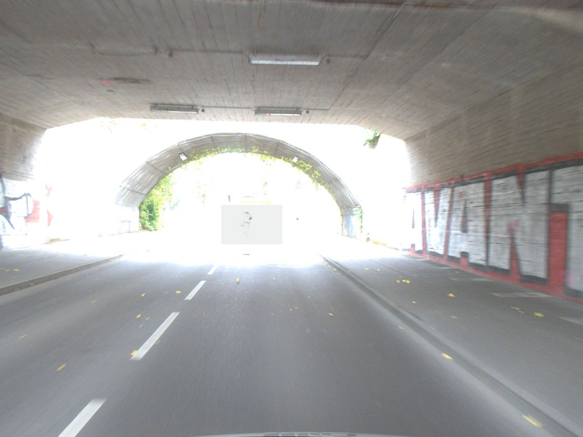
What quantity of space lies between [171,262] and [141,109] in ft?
17.4

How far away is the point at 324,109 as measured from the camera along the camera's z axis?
20064 millimetres

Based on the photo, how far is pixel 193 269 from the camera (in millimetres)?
16424

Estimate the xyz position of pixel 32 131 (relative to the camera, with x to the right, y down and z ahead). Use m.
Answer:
(-9.29, -2.98, 20.87)

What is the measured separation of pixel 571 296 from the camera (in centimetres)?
1085

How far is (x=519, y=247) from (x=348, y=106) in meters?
8.16

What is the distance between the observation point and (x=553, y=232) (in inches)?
453

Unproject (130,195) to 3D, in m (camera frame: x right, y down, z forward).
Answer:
(-9.67, -1.34, 35.18)

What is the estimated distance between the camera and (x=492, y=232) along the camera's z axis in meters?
14.6

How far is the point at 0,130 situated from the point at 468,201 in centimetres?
1440

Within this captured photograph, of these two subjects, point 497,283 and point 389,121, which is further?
point 389,121

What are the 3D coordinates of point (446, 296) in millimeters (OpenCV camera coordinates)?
(2844, 1359, 10837)

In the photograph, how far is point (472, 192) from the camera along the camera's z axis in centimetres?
1605

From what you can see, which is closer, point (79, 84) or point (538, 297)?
point (538, 297)

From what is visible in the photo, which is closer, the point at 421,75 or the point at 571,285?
the point at 571,285

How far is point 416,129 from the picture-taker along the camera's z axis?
21027 millimetres

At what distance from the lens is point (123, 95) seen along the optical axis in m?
17.8

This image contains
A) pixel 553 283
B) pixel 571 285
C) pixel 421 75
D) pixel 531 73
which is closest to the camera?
pixel 571 285

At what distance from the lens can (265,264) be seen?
61.5ft

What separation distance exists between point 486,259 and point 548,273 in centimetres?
320

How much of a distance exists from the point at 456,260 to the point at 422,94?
470cm

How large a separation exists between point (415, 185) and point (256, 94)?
7683 mm

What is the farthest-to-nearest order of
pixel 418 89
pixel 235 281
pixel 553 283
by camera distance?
pixel 418 89
pixel 235 281
pixel 553 283
